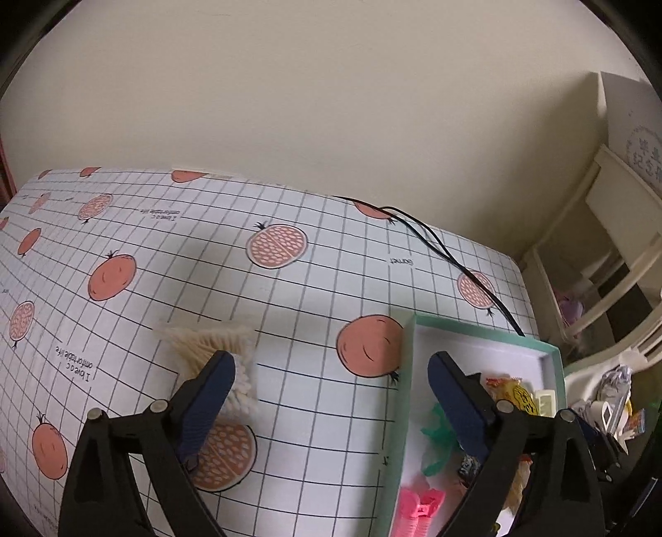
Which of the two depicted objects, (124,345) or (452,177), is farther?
(452,177)

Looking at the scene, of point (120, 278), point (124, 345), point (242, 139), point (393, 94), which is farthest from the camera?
point (242, 139)

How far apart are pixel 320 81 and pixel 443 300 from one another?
0.332 meters

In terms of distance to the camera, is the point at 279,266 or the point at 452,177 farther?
the point at 452,177

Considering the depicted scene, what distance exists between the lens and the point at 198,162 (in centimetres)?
38.0

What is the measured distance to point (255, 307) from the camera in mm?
226

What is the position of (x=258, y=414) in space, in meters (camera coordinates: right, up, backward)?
(-0.055, -0.101, -0.172)

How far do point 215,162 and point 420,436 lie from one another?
1.604 feet

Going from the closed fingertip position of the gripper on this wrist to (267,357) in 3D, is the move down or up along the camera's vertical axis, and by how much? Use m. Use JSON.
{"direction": "down", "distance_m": 0.026}

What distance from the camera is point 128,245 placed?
0.233m

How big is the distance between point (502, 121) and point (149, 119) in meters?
0.594

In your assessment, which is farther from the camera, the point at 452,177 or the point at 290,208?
the point at 452,177

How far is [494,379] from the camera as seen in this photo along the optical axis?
0.668ft

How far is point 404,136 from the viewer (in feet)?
1.039

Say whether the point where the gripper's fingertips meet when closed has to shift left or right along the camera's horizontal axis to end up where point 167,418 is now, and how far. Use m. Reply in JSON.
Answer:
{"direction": "left", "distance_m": 0.052}

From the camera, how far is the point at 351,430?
0.177 metres

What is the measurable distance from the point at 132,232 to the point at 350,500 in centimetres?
36.6

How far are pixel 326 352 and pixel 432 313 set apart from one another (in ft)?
0.415

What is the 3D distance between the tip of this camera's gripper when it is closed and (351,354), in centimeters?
9.3

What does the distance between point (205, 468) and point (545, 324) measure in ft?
1.667

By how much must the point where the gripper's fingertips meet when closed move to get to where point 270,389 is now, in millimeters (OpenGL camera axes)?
(-47, -49, -56)

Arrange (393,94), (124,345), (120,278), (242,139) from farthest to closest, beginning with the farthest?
(242,139), (393,94), (120,278), (124,345)

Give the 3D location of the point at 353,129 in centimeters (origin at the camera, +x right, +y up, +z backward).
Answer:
(3.4, 22.6, -32.2)

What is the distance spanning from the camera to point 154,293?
0.688 feet

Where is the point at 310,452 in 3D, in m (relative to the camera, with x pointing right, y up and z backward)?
(-0.015, -0.128, -0.162)

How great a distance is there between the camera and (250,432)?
0.531ft

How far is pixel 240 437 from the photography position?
0.518 ft
